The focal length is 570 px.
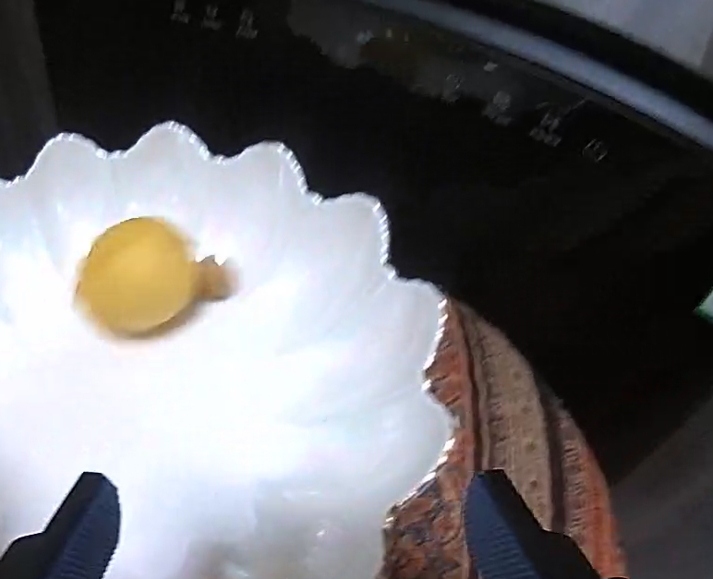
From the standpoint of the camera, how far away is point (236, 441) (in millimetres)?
249

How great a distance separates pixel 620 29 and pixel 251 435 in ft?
0.844

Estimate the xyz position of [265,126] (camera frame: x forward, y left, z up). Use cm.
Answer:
(37.7, 6.0, 11.3)

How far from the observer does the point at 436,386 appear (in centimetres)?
29.2

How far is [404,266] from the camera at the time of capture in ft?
1.320

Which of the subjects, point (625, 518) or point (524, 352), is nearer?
point (524, 352)

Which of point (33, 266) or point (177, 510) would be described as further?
point (33, 266)

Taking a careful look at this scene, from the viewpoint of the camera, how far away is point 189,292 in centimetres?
27.5

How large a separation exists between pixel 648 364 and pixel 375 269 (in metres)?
0.211

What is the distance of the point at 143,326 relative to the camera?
10.50 inches

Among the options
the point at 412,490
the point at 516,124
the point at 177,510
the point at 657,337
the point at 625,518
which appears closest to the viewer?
the point at 412,490

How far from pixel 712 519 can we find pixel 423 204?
368mm

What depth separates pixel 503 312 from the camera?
383 millimetres

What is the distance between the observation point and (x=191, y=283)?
274mm

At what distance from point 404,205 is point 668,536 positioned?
39.0 centimetres

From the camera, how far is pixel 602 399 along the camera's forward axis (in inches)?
15.08

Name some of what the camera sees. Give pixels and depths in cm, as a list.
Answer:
- small brown fruit [216, 279]: 28.5 cm

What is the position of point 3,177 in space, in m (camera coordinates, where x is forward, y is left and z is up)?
(0.495, 0.356, 0.121)
